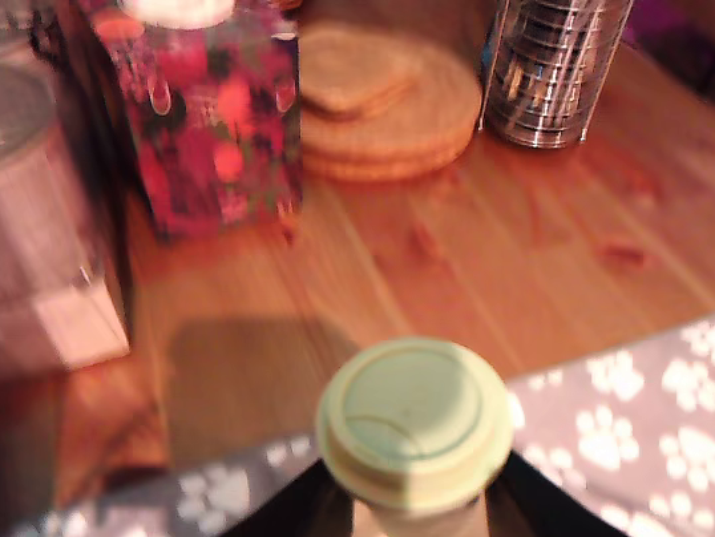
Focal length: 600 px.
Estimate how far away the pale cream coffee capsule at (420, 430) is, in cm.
11.1
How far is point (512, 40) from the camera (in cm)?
43.7
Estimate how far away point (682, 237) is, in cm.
42.0
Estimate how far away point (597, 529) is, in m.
0.087
